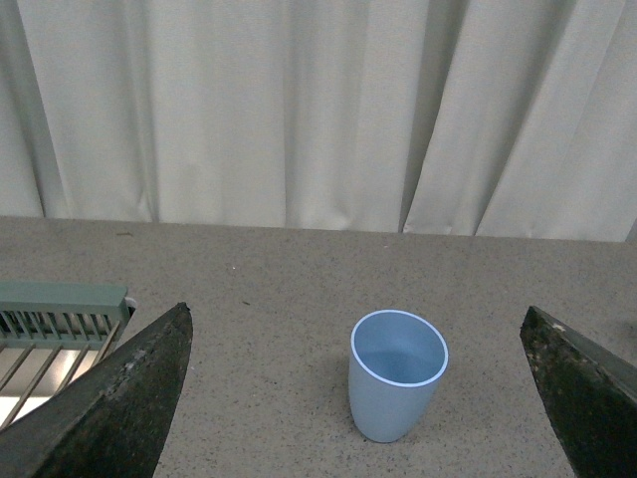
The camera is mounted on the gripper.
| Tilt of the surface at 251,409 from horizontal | 0 degrees |
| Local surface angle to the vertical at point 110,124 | 3 degrees |
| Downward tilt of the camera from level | 33 degrees |
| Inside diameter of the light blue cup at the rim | 7.4cm |
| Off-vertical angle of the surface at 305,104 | 2 degrees |
